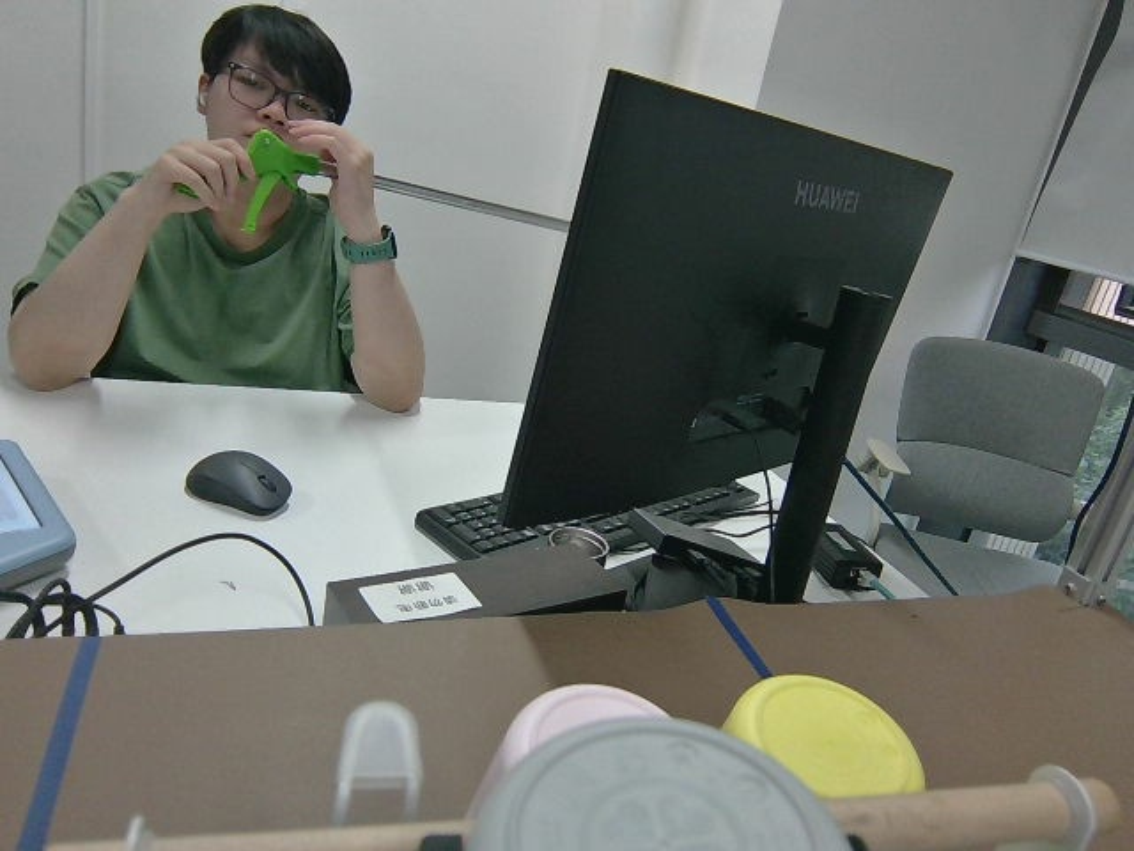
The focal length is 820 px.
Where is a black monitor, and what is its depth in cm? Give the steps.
Pixel: (741, 252)
Opposite edges: (674, 494), (781, 119)
Span in the image = √((781 - 674)² + (494 - 119)²) = 390 px
Physical span ≈ 31.0 cm
Depth = focal length × physical span / span in the image = 820 × 31.0 / 390 = 65.2 cm
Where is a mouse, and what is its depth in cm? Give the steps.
Pixel: (238, 479)
Opposite edges: (193, 466), (290, 495)
Span in the image = √((290 - 193)² + (495 - 466)²) = 101 px
Physical span ≈ 9.9 cm
Depth = focal length × physical span / span in the image = 820 × 9.9 / 101 = 80.4 cm
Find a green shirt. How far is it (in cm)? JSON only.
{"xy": [218, 314], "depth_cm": 111.1}
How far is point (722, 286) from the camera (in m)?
0.62
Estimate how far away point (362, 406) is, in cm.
111.4
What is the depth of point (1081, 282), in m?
2.27
